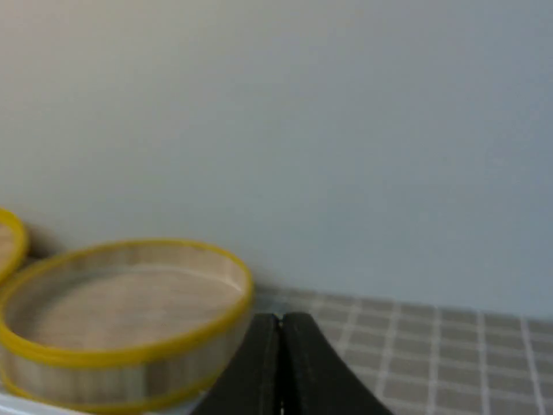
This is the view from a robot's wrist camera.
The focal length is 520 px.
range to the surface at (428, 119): 55.7 cm
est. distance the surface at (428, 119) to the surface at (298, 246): 21.7 cm
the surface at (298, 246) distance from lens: 65.3 cm
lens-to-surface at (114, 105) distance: 65.8 cm
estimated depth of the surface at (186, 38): 60.2 cm
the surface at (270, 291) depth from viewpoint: 67.1 cm
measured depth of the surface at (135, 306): 59.2 cm
